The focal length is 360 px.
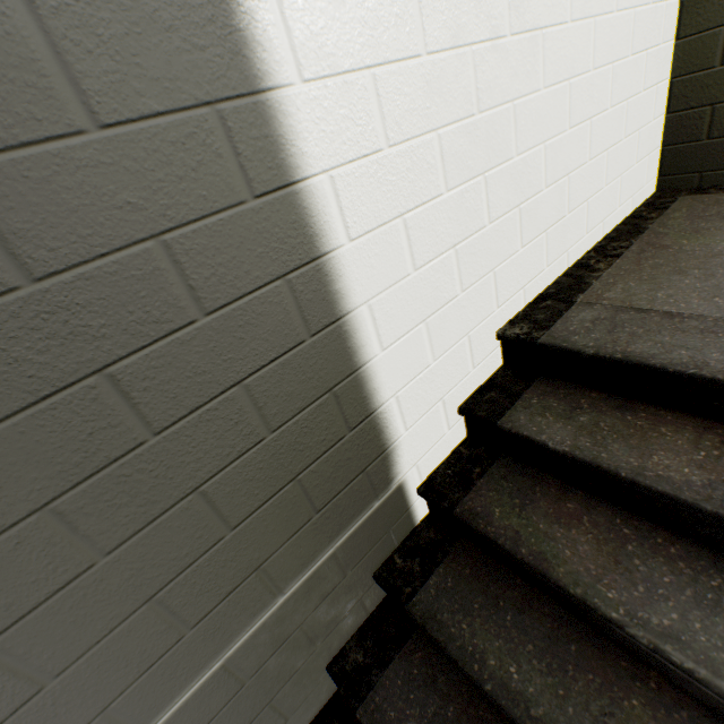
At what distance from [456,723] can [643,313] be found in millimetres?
1462

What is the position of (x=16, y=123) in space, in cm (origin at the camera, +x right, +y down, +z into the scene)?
(-49, -34, 51)

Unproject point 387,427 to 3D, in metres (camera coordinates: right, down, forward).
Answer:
(0.08, 0.21, 1.19)

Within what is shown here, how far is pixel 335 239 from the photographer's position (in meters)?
0.89

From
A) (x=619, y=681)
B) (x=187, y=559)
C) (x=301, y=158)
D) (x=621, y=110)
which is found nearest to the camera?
(x=301, y=158)

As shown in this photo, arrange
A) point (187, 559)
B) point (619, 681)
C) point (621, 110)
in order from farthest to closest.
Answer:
1. point (621, 110)
2. point (619, 681)
3. point (187, 559)

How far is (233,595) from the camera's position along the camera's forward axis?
954 millimetres

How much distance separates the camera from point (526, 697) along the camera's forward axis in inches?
37.6

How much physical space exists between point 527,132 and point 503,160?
169mm

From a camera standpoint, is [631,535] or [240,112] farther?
[631,535]

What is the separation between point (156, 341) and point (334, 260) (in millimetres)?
440

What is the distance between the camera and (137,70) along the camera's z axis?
58cm

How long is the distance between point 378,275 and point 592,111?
1360 mm

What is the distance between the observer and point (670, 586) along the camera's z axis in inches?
36.3

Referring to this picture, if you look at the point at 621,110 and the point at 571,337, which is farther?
the point at 621,110

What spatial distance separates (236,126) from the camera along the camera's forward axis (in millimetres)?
689

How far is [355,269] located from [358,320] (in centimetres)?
14

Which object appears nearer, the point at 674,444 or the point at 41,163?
the point at 41,163

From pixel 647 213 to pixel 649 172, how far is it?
34cm

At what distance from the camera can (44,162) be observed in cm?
54

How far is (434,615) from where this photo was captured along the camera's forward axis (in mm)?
1167

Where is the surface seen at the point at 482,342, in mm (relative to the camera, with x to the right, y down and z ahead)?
(476, -78, 1432)

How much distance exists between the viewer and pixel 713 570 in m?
0.92
